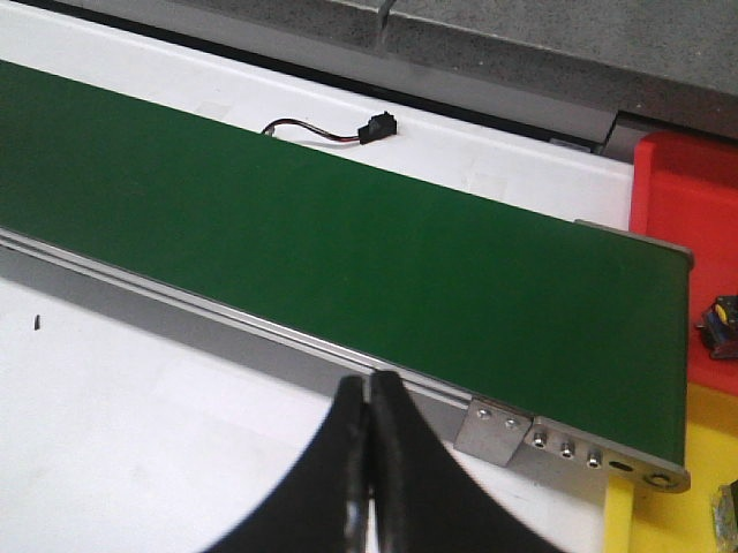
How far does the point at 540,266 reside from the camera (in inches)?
14.38

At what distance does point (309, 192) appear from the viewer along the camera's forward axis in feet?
1.305

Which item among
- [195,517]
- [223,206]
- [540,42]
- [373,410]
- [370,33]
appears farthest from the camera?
[370,33]

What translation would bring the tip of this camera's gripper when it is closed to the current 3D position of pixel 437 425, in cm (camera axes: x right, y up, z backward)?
(4.4, -7.3, -24.9)

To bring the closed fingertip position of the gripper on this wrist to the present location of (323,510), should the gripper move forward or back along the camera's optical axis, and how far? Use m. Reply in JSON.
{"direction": "back", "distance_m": 0.048}

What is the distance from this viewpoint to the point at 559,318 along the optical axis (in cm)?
34.1

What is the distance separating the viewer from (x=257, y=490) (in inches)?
13.33

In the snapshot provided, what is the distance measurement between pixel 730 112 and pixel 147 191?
453 mm

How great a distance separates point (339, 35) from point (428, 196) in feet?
0.747

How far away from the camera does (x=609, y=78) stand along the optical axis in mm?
475

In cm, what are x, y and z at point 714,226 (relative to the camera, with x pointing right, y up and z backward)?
(29.6, 3.1, -48.6)

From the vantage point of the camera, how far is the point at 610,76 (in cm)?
47.3

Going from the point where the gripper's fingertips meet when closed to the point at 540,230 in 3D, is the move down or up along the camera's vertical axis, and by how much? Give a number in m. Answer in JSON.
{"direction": "up", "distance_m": 0.054}

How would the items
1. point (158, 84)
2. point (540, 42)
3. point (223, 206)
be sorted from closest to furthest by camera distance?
point (223, 206)
point (540, 42)
point (158, 84)

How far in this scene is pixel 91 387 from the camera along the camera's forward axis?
0.376m

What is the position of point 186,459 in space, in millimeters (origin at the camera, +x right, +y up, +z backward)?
(-109, -120, -349)

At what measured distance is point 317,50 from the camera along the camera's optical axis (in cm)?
57.7

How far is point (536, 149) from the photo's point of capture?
0.543 meters

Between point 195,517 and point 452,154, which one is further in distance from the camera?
point 452,154

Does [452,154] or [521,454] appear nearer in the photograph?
[521,454]

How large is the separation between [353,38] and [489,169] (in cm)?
17.7

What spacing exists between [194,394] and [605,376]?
9.99 inches

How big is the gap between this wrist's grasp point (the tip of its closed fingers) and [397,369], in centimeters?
20.4

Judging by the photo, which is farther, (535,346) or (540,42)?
(540,42)

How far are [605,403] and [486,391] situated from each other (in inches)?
2.52

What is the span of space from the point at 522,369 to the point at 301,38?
41.2 cm

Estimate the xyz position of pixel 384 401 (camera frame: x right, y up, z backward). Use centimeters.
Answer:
(0.3, -2.4, -9.8)
